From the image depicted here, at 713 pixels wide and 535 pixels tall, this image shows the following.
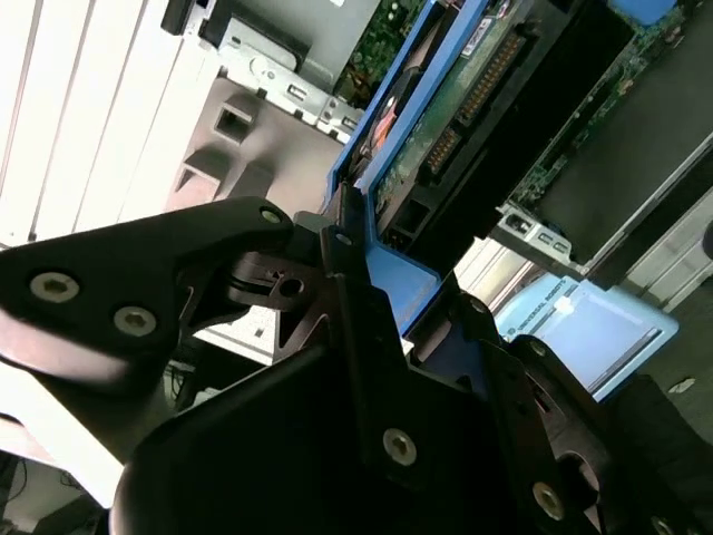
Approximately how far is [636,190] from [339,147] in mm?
265

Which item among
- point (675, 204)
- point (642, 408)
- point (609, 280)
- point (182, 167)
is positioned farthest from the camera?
point (642, 408)

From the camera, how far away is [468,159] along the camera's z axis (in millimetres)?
126

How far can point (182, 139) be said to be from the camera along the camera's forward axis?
444mm

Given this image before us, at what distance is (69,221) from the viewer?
484 millimetres

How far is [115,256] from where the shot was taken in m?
0.078

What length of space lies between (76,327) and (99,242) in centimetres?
2.0

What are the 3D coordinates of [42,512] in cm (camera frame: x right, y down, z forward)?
(-130.1, 103.4, 181.9)

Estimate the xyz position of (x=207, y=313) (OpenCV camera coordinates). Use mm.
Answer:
(-34, 12, 103)

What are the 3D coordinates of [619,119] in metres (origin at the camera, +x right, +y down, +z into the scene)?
(0.248, -0.135, 0.409)

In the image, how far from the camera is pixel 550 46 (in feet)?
0.367

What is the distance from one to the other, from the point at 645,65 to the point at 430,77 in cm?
37.7

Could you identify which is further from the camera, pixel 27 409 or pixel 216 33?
pixel 216 33

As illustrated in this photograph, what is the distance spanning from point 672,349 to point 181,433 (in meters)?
2.116

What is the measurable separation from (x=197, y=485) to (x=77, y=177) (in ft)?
1.645

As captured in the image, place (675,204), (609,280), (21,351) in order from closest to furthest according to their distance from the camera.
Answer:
(21,351) → (675,204) → (609,280)

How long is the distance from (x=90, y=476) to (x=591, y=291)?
1.779 feet

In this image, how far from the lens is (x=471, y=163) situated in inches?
4.99

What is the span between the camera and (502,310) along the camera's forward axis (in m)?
0.514

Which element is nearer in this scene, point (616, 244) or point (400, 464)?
point (400, 464)

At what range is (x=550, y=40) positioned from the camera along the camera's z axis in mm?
111

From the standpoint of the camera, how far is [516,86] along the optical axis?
11.7 cm

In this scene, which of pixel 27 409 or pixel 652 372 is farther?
pixel 652 372
